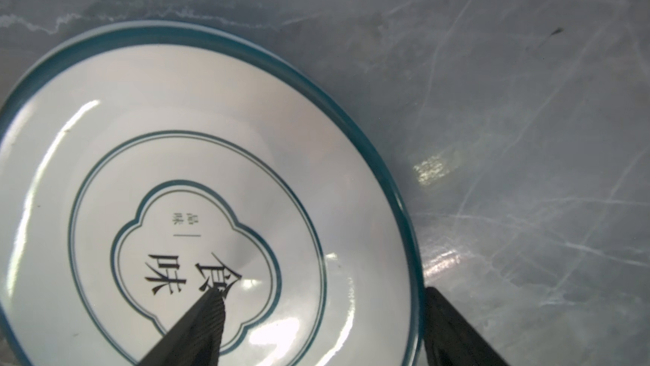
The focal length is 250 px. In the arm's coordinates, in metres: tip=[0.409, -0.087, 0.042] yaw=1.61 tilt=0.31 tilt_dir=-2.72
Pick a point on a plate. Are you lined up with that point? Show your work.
Plate: at (177, 173)
Going straight down, the gripper lands at: (326, 277)
Error right in the picture: about -0.060 m
Error up in the picture: about 0.041 m
Picture right, in the arm's axes = (cos(yaw), sin(yaw)) = (cos(1.61), sin(1.61)) = (-0.039, 0.999)
Picture up, in the arm's axes = (-sin(yaw), cos(yaw)) = (-0.999, -0.039)
Move = error right * picture right + error up * picture up = -0.060 * (-0.039, 0.999) + 0.041 * (-0.999, -0.039) = (-0.039, -0.062) m
Target = tip + move = (0.409, -0.087) + (-0.039, -0.062) = (0.370, -0.149) m
Distance to move = sqrt((-0.039)^2 + (-0.062)^2) = 0.073 m
Lined up (within 0.02 m)? 0.073 >= 0.02, so no
